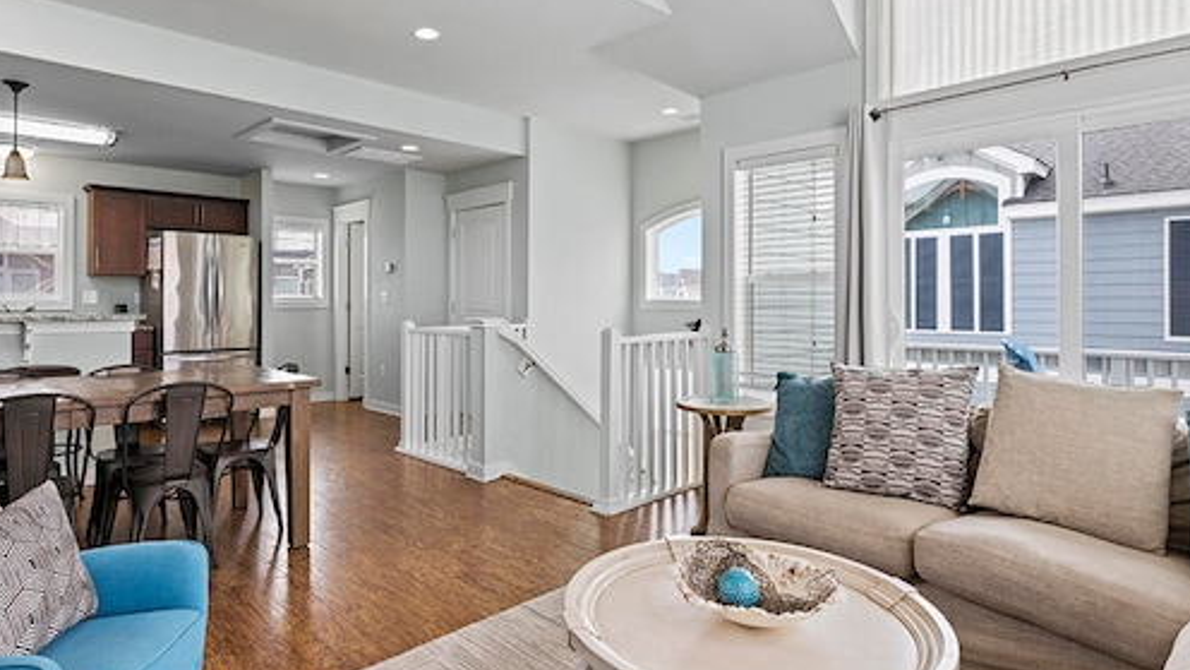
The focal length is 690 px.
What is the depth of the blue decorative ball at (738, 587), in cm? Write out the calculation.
Endpoints: (715, 588), (761, 588)
Real size ≈ 10.7 cm
Size in the image = 761 - 715 = 46 px
Depth = focal length · real size / size in the image = 690 · 10.7 / 46 = 160.5 cm
